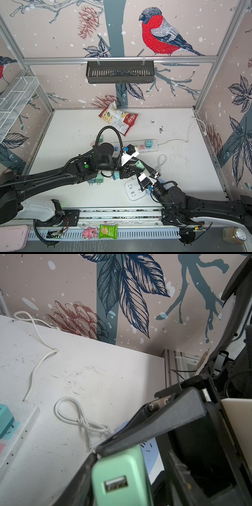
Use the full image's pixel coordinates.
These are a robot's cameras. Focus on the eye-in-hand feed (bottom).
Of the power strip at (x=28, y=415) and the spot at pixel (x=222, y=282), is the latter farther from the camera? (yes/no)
yes
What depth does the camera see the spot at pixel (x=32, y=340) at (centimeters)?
50.3 cm, roughly.
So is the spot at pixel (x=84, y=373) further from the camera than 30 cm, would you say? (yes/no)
yes
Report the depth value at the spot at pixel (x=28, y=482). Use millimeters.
Estimated at 257 mm.
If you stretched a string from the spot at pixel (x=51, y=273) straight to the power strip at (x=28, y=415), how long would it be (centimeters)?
About 45.1 cm, straight-line.
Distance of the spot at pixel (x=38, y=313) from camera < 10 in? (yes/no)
no
